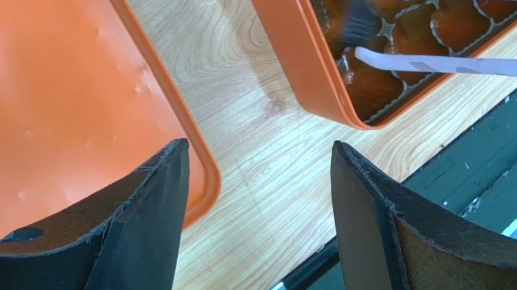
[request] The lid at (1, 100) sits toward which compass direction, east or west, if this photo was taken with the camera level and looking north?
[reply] west
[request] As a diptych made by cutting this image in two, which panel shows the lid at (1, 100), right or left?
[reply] left
